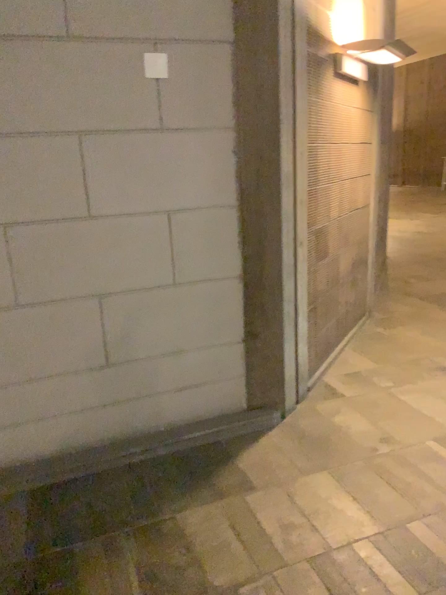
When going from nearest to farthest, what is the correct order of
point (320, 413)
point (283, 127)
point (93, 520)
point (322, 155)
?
point (93, 520), point (283, 127), point (320, 413), point (322, 155)

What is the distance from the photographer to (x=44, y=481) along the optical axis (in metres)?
2.43

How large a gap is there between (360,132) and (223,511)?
3064 mm

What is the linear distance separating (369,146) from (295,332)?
2.15 meters

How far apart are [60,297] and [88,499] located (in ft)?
3.20

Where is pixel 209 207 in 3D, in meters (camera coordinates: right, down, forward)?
(-0.07, -0.45, 2.66)

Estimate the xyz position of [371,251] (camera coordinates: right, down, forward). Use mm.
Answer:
(1412, -377, 4660)

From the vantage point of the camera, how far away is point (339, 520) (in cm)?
209

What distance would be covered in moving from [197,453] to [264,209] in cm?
135

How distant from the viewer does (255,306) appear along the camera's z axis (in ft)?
9.29

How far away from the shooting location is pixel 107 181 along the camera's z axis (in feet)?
8.00

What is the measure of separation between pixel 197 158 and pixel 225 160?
6.3 inches

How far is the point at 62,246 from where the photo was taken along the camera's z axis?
243cm

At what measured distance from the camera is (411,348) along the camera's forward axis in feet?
12.9

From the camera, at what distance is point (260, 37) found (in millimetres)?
2441

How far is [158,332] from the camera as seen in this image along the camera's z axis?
272cm

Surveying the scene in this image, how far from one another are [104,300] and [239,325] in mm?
794

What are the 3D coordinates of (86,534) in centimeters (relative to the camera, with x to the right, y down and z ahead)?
(-58, 103, 209)

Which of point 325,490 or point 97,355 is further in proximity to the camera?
point 97,355

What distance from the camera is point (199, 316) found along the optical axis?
2.79 meters

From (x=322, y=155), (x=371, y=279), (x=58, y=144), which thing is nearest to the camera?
(x=58, y=144)

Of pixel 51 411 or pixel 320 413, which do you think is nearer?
pixel 51 411

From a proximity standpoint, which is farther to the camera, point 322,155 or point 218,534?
point 322,155
